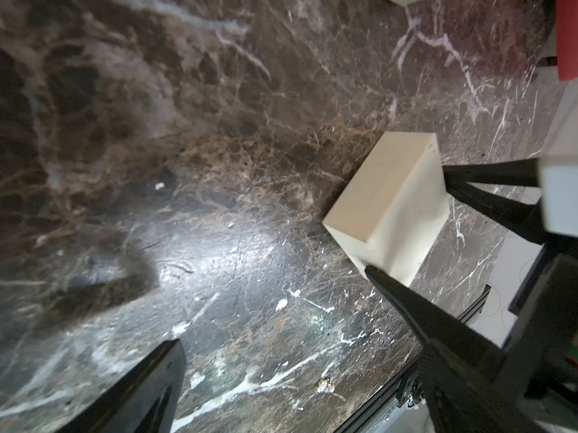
the point at column 248, row 407 z distance from camera:
18.1 centimeters.
the point at column 474, row 84 camera range:
22.5 centimeters.
which nearer the point at column 125, row 105 vs the point at column 369, row 228:
The point at column 125, row 105.
the point at column 27, row 35 camera distance:
7.1 centimeters.
estimated depth of the point at column 89, row 385:
11.1 centimeters.
the point at column 534, row 131 depth from viewpoint:
39.7 centimeters.
